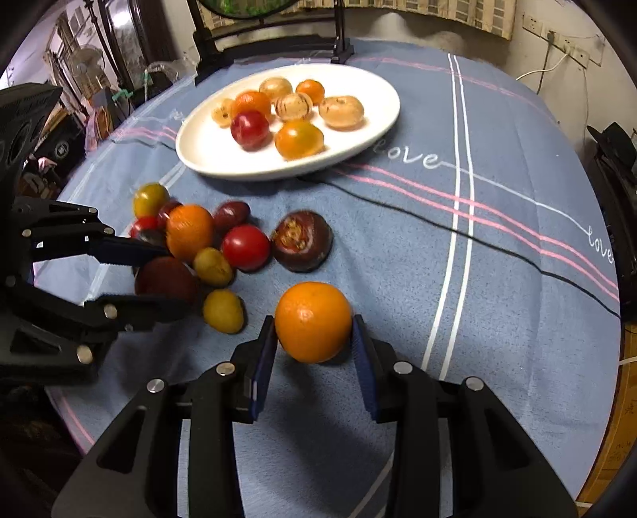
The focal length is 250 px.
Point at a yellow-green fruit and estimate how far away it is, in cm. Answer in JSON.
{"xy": [222, 306], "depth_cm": 13.8}
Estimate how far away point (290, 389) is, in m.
0.127
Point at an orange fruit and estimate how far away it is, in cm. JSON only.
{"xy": [313, 315], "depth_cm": 10.1}
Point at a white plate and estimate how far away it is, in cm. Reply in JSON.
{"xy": [206, 148], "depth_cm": 24.2}
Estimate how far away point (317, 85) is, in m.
0.238
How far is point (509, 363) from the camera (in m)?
0.108
